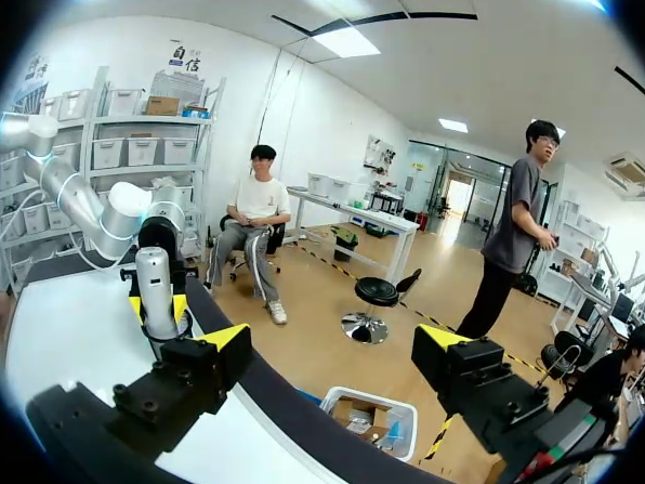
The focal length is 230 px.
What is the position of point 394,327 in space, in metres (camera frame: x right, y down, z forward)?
(0.602, 0.716, 1.752)

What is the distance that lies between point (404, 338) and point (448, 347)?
5.970 ft

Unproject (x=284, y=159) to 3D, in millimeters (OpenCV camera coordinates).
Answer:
(-547, -1166, 3059)

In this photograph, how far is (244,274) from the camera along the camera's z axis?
2.146m

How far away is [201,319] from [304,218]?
11.269ft

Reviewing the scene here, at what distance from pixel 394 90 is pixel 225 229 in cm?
363.1

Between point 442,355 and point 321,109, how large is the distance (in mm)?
3809

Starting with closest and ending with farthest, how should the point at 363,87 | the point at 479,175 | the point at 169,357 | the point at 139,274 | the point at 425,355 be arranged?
the point at 169,357, the point at 425,355, the point at 139,274, the point at 363,87, the point at 479,175

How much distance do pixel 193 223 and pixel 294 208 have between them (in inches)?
67.20

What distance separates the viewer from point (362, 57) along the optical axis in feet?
7.794

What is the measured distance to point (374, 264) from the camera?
245.5cm

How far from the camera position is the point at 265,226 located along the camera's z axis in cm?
181.4

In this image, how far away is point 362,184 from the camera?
234.2 centimetres

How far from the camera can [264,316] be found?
1649mm

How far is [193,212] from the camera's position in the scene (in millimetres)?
1774

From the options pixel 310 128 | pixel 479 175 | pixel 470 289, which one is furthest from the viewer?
pixel 479 175

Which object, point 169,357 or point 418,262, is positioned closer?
point 169,357

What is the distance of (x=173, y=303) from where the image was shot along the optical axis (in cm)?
26.5

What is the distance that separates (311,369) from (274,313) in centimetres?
53.7

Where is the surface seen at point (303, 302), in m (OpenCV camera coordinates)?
(-0.165, 0.523, 1.921)

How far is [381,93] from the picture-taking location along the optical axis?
355.6 centimetres

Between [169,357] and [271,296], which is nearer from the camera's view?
[169,357]

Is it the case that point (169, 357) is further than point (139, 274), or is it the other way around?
point (139, 274)
